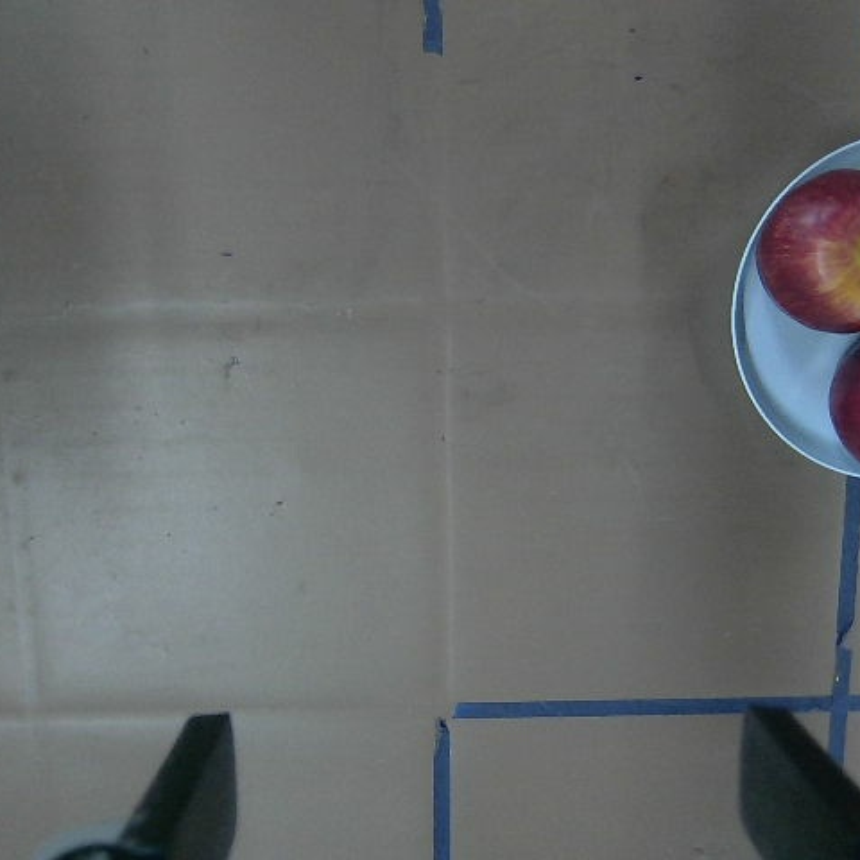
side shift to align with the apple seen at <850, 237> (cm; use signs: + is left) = -18.6
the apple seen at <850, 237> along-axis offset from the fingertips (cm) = 24.4
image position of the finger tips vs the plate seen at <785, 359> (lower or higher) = lower
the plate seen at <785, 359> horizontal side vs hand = right
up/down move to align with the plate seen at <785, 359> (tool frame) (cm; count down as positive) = -6.7
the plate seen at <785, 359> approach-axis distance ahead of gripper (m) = 0.315
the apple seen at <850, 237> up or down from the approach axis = up
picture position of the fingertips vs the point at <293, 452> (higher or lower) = lower
